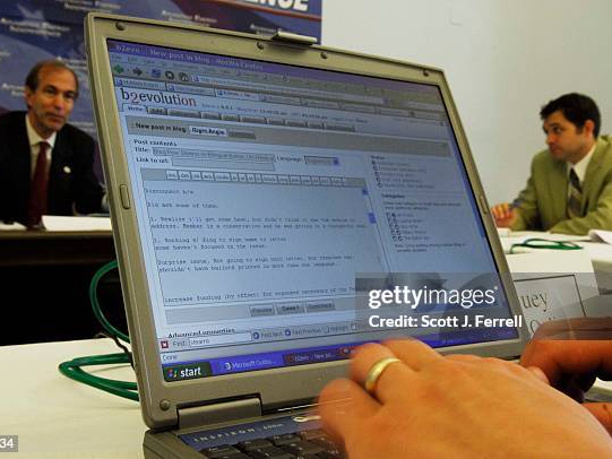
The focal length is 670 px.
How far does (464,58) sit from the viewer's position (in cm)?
397

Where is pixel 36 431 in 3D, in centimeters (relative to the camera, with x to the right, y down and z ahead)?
(-19, 15, 48)

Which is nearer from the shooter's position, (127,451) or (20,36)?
(127,451)

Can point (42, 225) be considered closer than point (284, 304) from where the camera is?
No

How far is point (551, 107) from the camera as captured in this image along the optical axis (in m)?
3.27

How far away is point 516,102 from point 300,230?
13.1 feet

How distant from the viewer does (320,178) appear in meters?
0.54

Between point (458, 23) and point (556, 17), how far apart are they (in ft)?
2.68

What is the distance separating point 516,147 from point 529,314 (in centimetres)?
383

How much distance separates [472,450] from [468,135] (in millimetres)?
3892

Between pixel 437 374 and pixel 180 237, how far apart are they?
212 millimetres

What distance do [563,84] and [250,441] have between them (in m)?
4.47

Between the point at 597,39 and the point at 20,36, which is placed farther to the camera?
the point at 597,39

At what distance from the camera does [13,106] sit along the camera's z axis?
9.63 ft

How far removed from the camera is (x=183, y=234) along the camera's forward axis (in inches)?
18.0

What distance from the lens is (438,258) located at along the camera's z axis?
1.88 ft

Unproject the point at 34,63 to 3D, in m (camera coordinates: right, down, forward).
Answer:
(-1.21, -0.74, 2.95)

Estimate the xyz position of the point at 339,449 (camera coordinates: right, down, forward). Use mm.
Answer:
(17, 110, 335)

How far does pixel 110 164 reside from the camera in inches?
17.5

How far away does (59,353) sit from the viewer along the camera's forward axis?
27.5 inches

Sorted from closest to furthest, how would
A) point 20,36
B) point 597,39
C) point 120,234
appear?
point 120,234
point 20,36
point 597,39

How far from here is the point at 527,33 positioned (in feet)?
13.8

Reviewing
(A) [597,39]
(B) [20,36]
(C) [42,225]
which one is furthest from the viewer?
(A) [597,39]
